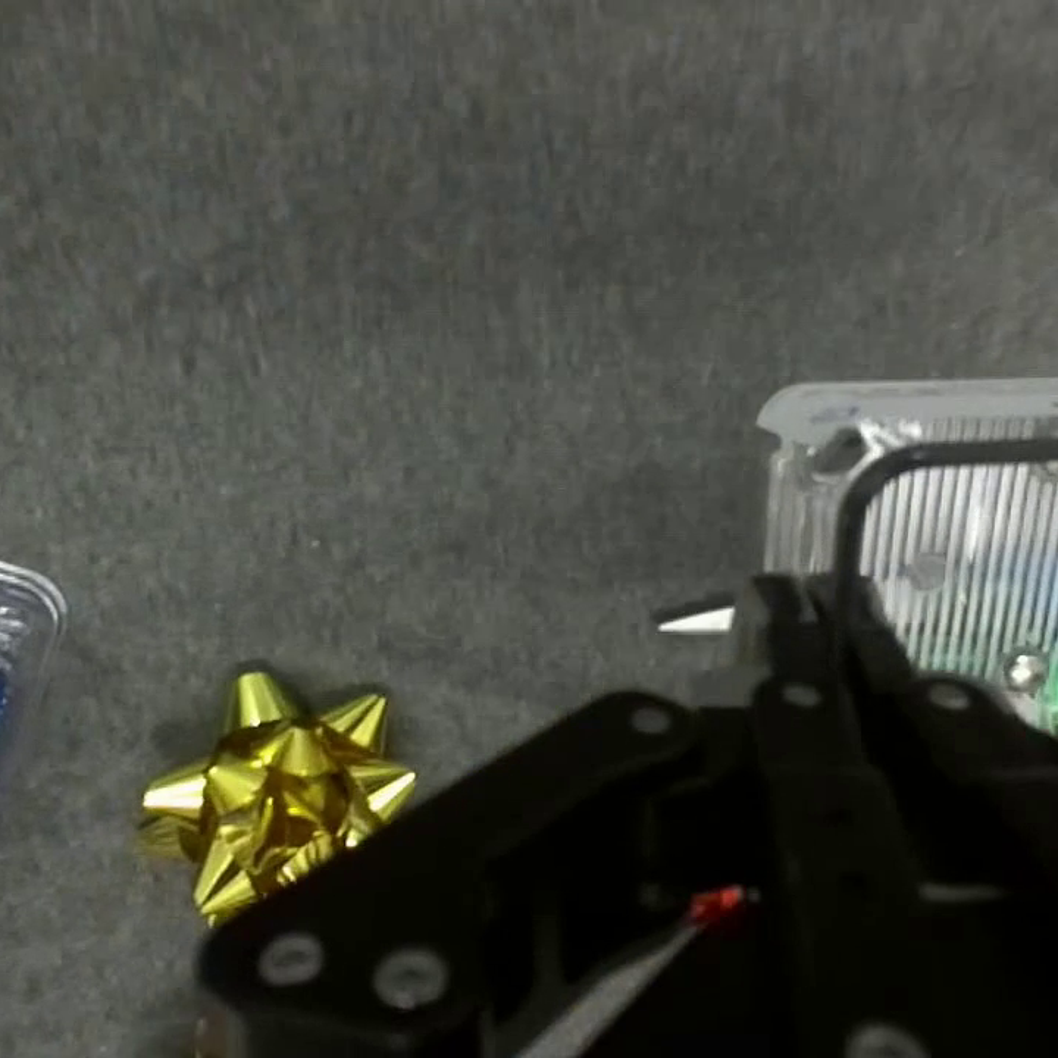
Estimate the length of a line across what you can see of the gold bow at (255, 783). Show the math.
Actual span ≈ 6.8 cm
Edges: (147, 845), (385, 710)
Span in the image = √((385 − 147)² + (845 − 710)²) = 274 px
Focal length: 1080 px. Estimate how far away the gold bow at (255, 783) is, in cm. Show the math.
Distance from the camera = focal length × actual span ÷ span in the image = 1080 × 6.8 ÷ 274 = 26.8 cm
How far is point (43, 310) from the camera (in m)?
0.230
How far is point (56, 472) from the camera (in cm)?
24.3
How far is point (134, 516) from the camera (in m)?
0.251
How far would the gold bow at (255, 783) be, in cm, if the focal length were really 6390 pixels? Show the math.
Distance from the camera = focal length × actual span ÷ span in the image = 6390 × 6.8 ÷ 274 = 158.6 cm
